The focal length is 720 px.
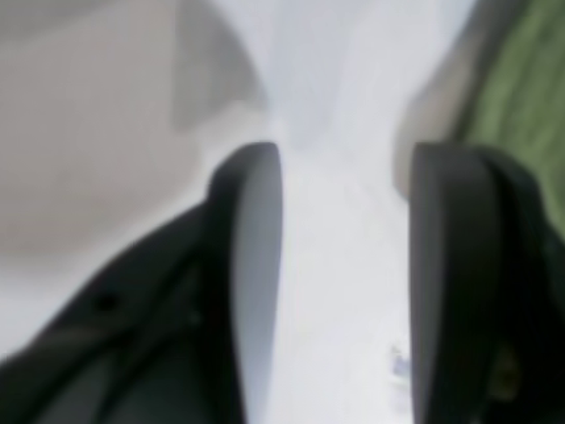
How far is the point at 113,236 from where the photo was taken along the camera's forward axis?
0.431ft

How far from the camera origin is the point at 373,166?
0.15m

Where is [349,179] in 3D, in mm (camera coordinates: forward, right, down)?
(145, 14, -6)

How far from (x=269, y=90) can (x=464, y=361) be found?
71 mm

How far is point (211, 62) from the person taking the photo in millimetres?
134

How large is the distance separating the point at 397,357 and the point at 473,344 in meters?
0.07

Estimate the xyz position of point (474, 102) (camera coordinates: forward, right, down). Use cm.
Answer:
(15.2, 4.2, -2.4)

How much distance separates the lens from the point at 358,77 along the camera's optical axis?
0.14 meters

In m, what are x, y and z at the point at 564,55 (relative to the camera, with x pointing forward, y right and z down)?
(0.159, 0.064, -0.036)

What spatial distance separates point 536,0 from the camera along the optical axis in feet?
0.51

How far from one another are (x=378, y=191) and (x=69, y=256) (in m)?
0.06

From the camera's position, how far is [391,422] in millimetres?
152

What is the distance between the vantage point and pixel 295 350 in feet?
0.47

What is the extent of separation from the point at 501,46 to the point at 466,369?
3.57 inches

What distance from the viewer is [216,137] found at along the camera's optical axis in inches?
5.34

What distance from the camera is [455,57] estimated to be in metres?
0.15
